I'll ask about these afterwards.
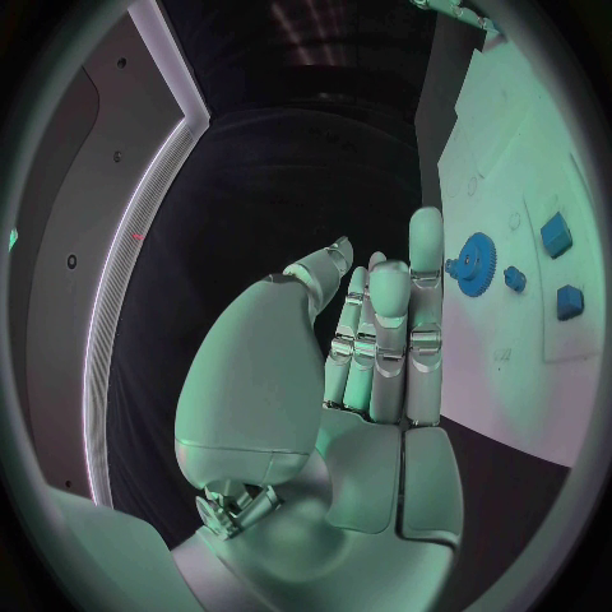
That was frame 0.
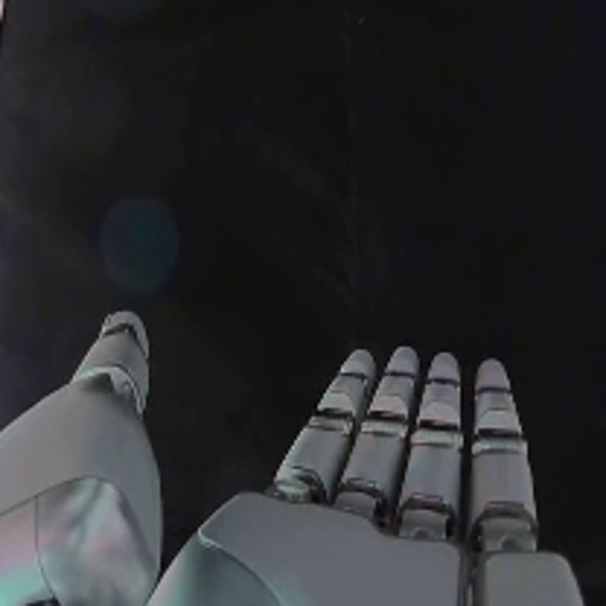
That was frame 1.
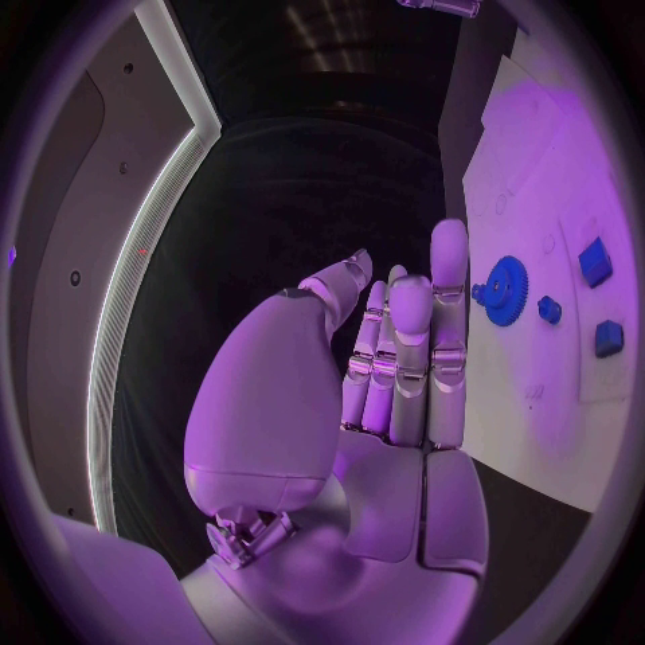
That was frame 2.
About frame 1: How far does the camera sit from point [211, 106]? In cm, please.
69.9 cm
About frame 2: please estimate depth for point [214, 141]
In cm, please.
102.8 cm
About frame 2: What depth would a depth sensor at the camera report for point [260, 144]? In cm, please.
89.9 cm
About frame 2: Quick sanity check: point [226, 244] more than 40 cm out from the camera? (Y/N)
Y
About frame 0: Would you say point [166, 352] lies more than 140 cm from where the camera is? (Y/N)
N
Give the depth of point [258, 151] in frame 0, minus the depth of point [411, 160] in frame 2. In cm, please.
14.3 cm
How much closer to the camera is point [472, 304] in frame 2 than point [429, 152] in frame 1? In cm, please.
36.3 cm
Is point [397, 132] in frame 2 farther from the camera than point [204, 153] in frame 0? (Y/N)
N
